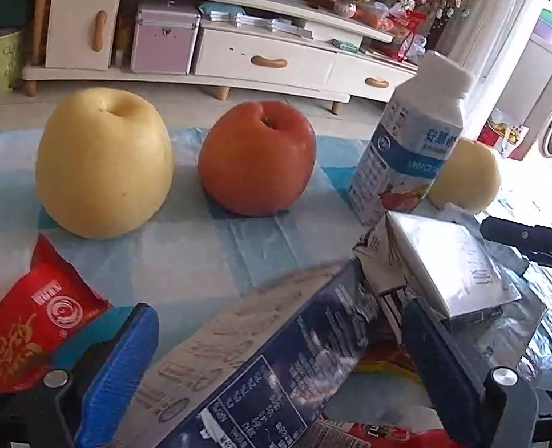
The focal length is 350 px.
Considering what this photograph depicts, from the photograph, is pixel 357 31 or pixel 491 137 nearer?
pixel 357 31

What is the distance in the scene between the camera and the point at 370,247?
0.476ft

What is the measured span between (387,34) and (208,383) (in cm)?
158.1

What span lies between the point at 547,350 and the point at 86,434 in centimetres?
31.5

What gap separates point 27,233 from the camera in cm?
16.3

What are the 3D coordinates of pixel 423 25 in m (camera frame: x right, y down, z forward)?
(0.737, -0.989, 1.433)

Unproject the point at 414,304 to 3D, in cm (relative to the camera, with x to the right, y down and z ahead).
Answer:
(4.4, 2.6, 10.2)

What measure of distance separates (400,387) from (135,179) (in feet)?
0.569

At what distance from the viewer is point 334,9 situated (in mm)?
1241

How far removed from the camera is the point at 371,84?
1464 mm

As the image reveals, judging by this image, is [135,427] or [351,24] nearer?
[135,427]

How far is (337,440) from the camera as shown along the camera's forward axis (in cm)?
10.5

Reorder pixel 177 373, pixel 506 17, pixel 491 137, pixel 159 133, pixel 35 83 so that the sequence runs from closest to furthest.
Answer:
pixel 177 373
pixel 159 133
pixel 35 83
pixel 506 17
pixel 491 137

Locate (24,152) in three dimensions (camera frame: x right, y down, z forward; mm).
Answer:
(-185, -51, 205)

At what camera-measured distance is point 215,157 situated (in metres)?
0.202

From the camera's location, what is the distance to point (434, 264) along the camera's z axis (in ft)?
0.423

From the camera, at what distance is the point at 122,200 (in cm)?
15.8

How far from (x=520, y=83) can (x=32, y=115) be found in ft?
8.781

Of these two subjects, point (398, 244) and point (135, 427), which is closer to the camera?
point (135, 427)

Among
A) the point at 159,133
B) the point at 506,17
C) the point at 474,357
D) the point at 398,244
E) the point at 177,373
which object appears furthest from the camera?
the point at 506,17

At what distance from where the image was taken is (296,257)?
214 millimetres

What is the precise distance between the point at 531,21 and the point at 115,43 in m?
1.946

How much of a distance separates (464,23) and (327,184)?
5.521ft
